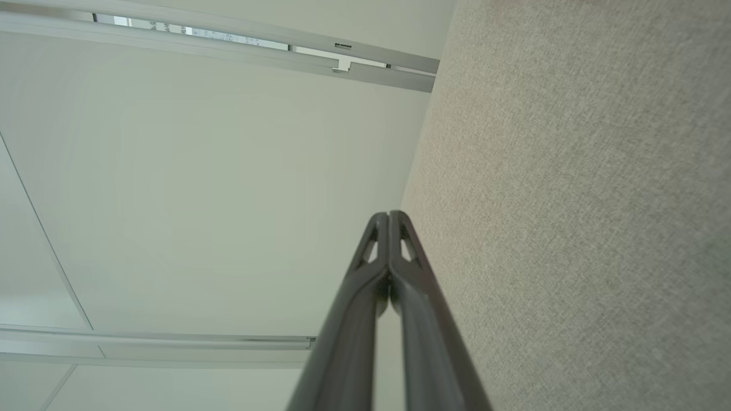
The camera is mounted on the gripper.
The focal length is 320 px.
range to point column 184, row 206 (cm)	87.3
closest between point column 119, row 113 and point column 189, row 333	point column 119, row 113
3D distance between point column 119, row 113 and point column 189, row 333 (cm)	79.0
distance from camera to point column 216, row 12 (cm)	62.9
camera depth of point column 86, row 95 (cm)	69.7
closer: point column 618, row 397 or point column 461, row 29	point column 618, row 397
